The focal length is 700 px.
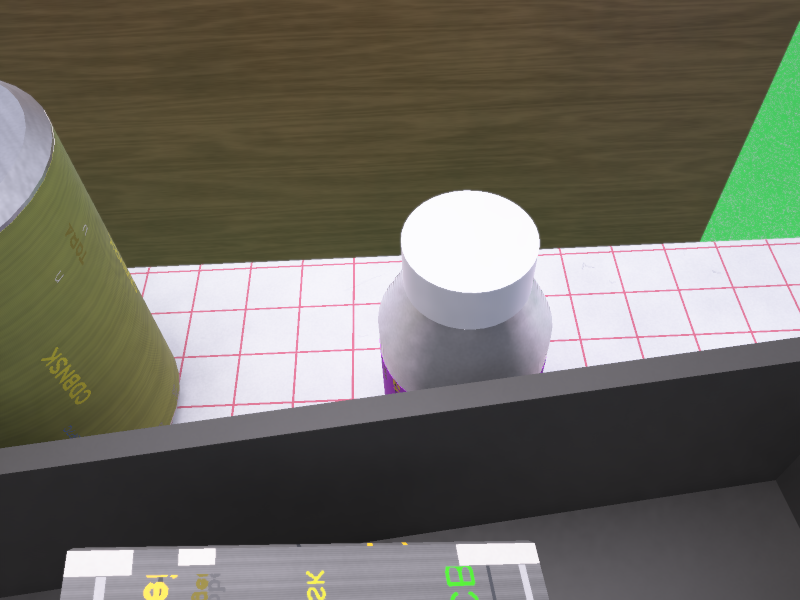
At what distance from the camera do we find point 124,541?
0.18m

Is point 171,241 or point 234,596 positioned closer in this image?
point 234,596

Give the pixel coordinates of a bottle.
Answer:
(464,296)

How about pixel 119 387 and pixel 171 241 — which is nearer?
pixel 119 387

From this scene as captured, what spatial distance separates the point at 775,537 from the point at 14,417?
0.680 ft

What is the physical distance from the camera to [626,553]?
0.653 ft

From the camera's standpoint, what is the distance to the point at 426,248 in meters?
0.15

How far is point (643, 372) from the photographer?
5.98 inches

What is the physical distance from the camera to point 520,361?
16.2cm

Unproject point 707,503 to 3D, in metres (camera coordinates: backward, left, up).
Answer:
(-0.207, -0.091, -0.060)

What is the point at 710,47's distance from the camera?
601 millimetres

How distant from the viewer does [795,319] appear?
25.0 centimetres

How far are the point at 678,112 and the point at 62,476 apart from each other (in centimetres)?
64.1

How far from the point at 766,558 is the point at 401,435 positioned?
11.9 centimetres

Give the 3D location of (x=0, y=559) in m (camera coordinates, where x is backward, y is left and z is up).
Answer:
(-0.176, 0.100, -0.065)

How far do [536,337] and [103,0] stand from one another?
1.731 feet

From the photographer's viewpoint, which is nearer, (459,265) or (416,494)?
(459,265)

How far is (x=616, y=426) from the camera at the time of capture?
0.17 m
